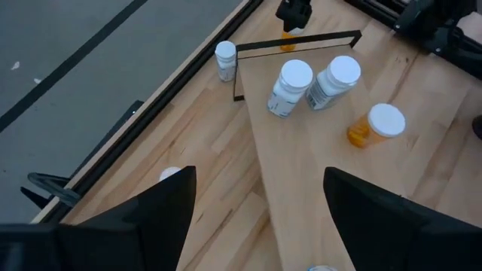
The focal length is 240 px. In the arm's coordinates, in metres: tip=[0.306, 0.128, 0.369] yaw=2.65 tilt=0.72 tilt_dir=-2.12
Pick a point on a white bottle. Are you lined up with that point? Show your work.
White bottle: pixel (294, 82)
Where the gripper would land if lowered vertically: (239, 219)
Offset right in the picture ~ 0.057 m
Offset up in the picture ~ 0.147 m
Picture right, in the arm's axes = (cos(yaw), sin(yaw)) = (cos(2.65), sin(2.65)) = (-0.882, 0.472)
Picture up, in the arm's axes = (-sin(yaw), cos(yaw)) = (-0.472, -0.882)
Move = offset right * picture right + offset up * picture up = 0.057 * (-0.882, 0.472) + 0.147 * (-0.472, -0.882) = (-0.120, -0.103) m
Target = tip + move = (0.306, 0.128) + (-0.120, -0.103) = (0.186, 0.025) m
Distance to move = sqrt((-0.120)**2 + (-0.103)**2) = 0.158 m
Lined up (within 0.02 m)? 0.158 >= 0.02, so no
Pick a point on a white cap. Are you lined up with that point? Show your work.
White cap: pixel (385, 116)
Where the gripper would land if lowered vertically: (239, 219)
Offset right in the picture ~ 0.174 m
Offset up in the picture ~ 0.113 m
Picture right, in the arm's axes = (cos(yaw), sin(yaw)) = (cos(2.65), sin(2.65)) = (-0.882, 0.472)
Picture up, in the arm's axes = (-sin(yaw), cos(yaw)) = (-0.472, -0.882)
Move = offset right * picture right + offset up * picture up = 0.174 * (-0.882, 0.472) + 0.113 * (-0.472, -0.882) = (-0.207, -0.018) m
Target = tip + move = (0.306, 0.128) + (-0.207, -0.018) = (0.099, 0.110) m
Distance to move = sqrt((-0.207)**2 + (-0.018)**2) = 0.208 m
Lined up (within 0.02 m)? 0.208 >= 0.02, so no
